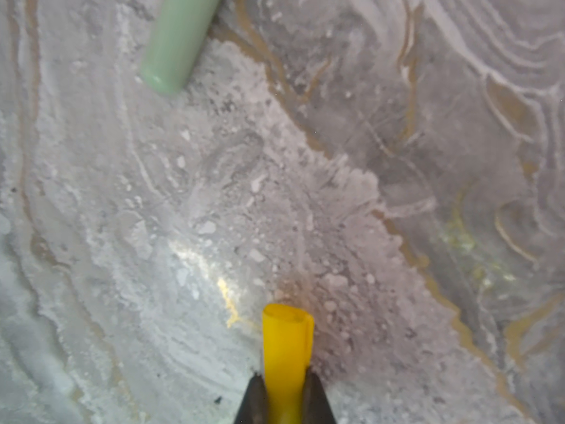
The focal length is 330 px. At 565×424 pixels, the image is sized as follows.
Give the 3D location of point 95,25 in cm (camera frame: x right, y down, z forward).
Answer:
(-4.7, -4.4, 8.1)

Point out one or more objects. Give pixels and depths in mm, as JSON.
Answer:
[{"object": "yellow cap", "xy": [286, 341], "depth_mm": 84}]

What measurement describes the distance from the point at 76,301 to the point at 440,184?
11.3 centimetres

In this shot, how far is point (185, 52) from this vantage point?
73 millimetres

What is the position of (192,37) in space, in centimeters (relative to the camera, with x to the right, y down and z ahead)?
(-2.0, -3.6, 7.2)

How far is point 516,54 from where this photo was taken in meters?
0.069

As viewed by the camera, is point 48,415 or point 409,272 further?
point 48,415

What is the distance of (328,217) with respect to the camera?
8.5cm

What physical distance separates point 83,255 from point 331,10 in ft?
0.309

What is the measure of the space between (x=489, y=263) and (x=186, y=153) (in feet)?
0.269

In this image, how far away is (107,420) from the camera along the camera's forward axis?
0.387 feet

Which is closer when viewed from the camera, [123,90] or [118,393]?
[123,90]

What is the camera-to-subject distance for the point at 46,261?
0.103m

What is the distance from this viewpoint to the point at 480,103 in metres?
0.073

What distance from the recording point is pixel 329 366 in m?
0.098

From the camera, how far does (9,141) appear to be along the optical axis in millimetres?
93

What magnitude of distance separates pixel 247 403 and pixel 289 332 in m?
0.018

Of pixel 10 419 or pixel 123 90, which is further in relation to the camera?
pixel 10 419
